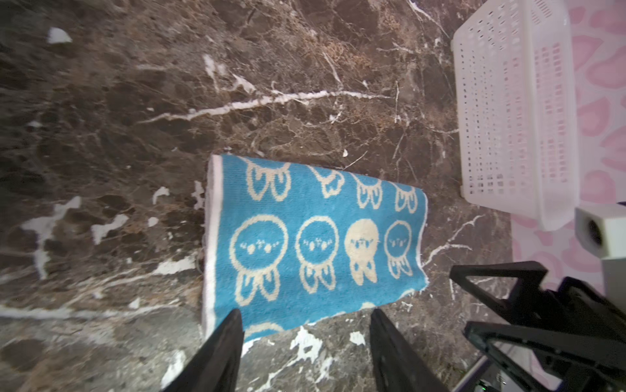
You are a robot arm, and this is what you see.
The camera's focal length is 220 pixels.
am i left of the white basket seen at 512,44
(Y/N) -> Y
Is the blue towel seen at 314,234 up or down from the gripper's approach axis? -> down
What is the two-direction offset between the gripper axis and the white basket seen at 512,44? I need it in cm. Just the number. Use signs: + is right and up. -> +28.8, +12.6
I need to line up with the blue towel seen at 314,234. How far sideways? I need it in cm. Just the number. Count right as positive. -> +1.1
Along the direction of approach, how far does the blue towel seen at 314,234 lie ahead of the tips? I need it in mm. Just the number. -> 107
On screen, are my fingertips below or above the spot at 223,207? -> below
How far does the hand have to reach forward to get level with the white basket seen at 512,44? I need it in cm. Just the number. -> 28.9
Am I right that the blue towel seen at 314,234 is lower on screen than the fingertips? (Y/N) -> N
